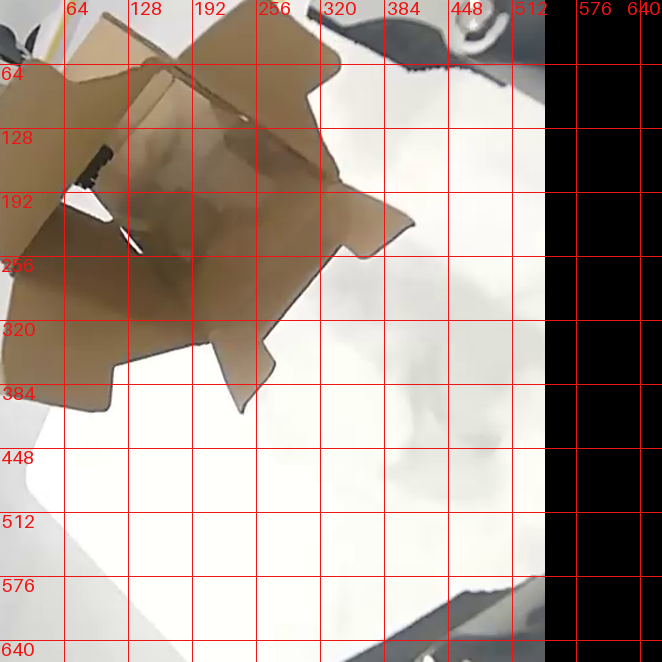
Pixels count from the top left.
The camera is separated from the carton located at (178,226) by 11 in.
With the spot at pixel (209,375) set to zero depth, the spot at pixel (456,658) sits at -18 in.
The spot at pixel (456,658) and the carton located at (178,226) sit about 9 in from each other.
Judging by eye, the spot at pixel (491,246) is 15 in from the camera.
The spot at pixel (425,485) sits 14 in from the camera.
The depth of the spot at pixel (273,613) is 16 in.
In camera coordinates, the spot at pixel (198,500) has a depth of 19 in.
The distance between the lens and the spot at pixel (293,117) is 8 in.
